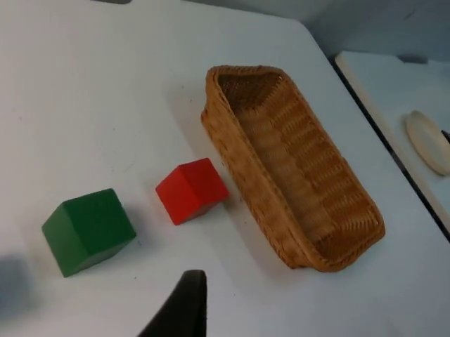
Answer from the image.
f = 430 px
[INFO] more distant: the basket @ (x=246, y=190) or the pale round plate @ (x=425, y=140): the pale round plate
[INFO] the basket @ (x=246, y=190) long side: 0.301 m
